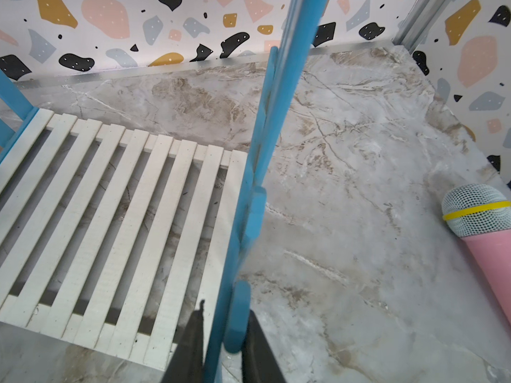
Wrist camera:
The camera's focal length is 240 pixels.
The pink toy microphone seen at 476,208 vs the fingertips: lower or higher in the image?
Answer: higher
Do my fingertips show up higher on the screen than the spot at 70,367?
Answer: yep
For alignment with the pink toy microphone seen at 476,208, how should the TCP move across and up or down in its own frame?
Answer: 24.6 centimeters to the right, then 3.3 centimeters down
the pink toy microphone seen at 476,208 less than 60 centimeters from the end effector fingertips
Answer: yep
